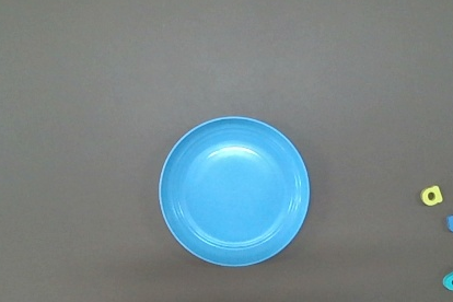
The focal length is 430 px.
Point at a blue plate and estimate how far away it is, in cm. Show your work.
Pixel: (235, 181)
Edges: (160, 191), (309, 191)
Size in pixels = 309 - 160 = 149 px
True size: about 19.5 cm
Depth = focal length * true size / size in pixels = 430 * 19.5 / 149 = 56.3 cm
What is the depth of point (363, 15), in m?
0.551
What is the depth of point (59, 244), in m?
0.598
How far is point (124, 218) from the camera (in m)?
0.591
